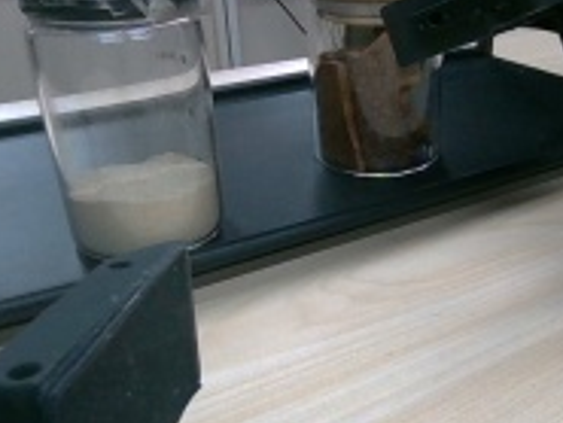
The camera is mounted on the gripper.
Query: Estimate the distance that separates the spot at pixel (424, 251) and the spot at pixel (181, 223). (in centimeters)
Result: 10 centimeters
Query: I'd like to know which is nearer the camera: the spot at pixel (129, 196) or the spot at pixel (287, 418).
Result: The spot at pixel (287, 418)
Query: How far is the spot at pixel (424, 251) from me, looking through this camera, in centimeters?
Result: 27 centimeters
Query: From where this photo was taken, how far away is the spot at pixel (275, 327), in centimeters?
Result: 23 centimeters
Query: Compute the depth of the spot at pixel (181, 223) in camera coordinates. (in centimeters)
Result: 25 centimeters
